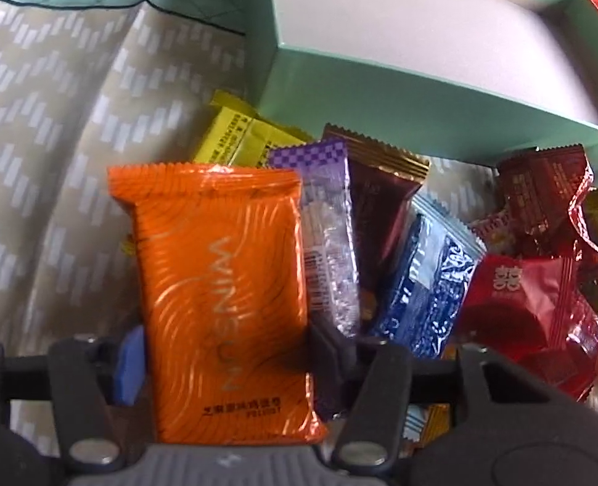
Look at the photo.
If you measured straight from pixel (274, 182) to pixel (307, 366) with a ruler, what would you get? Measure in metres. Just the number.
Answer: 0.056
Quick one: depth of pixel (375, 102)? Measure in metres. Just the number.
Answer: 0.205
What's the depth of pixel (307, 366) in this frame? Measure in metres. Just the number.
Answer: 0.136
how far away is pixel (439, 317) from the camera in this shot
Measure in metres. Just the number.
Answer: 0.182
